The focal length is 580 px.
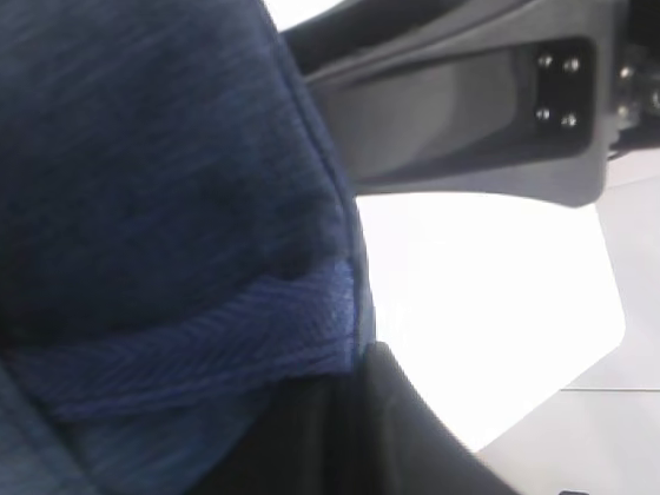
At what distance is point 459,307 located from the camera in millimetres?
474

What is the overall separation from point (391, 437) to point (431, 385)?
1.207ft

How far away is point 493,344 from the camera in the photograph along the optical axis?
1.623 feet

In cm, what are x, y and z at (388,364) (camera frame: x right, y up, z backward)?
(1.1, -2.1, -10.6)

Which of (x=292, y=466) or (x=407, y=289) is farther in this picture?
(x=407, y=289)

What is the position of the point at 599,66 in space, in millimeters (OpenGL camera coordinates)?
(60, 40, -129)

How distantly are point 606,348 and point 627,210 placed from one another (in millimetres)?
372

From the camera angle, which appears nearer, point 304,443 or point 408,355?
point 304,443

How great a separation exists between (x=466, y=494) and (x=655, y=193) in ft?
3.120

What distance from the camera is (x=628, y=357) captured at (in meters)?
0.969

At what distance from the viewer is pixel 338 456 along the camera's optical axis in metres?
0.087

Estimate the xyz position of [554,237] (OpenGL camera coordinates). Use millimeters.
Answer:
(230, 10, -594)

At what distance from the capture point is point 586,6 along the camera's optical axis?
0.414ft

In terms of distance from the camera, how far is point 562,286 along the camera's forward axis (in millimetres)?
588

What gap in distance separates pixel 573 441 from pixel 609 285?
1.772 ft

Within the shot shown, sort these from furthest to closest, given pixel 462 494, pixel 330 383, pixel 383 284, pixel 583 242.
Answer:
1. pixel 583 242
2. pixel 383 284
3. pixel 330 383
4. pixel 462 494

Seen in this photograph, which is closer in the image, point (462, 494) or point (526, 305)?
point (462, 494)

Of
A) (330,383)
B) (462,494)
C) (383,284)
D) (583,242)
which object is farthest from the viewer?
(583,242)

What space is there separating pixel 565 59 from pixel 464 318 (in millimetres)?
366

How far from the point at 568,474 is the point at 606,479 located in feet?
0.216

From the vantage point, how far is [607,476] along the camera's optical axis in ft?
3.446

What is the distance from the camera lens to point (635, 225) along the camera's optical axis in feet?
2.984

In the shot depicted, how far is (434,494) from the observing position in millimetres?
68
